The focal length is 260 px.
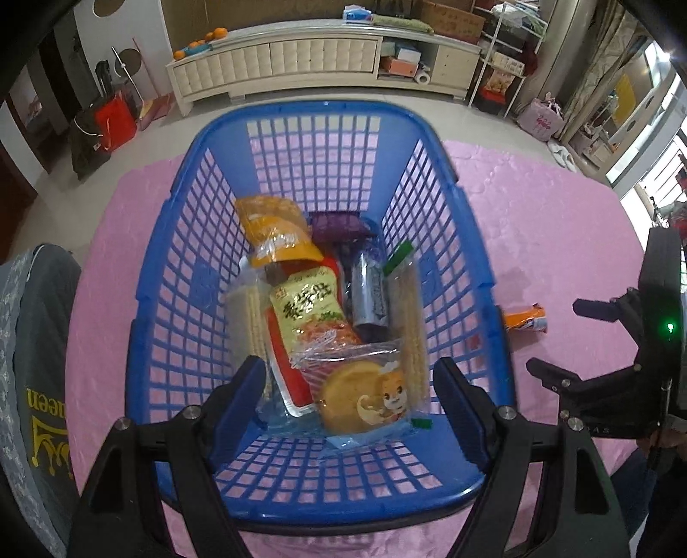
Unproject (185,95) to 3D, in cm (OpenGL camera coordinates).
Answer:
(-86.6, 103.1, -91.9)

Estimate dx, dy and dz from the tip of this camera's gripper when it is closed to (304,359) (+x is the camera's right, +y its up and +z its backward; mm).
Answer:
(-27, -9, -28)

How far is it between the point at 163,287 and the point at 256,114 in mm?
145

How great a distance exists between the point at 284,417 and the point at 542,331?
0.863 ft

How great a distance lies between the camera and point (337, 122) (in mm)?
177

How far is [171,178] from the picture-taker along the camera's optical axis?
0.29 meters

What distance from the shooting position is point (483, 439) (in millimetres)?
62

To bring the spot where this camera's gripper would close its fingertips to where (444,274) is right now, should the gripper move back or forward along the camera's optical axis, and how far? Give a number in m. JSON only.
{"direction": "forward", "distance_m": 0.021}

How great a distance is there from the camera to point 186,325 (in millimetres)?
134

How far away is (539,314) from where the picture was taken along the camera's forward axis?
0.22 m

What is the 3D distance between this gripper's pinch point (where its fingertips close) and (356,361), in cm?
1.8

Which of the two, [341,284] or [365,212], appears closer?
[341,284]

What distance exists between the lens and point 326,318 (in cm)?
17.7

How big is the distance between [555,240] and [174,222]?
0.43 meters

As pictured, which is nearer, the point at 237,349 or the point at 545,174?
the point at 237,349

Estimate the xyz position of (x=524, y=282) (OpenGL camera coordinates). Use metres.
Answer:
(0.204, 0.007, -0.254)

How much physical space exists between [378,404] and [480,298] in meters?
0.08

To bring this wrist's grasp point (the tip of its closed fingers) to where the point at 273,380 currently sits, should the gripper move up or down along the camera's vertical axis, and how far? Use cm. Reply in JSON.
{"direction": "down", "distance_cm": 2.6}

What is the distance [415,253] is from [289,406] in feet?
0.45

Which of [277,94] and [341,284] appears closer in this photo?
[341,284]

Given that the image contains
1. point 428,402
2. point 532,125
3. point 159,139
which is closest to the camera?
point 428,402

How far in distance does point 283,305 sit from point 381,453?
11.5 cm

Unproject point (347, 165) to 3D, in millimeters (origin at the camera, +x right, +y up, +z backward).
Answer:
(0, 109, -216)

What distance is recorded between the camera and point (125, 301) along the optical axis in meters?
0.22

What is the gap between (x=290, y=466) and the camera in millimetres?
122

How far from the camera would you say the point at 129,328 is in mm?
206

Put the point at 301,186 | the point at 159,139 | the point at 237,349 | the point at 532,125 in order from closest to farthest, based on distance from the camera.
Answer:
the point at 237,349
the point at 301,186
the point at 159,139
the point at 532,125
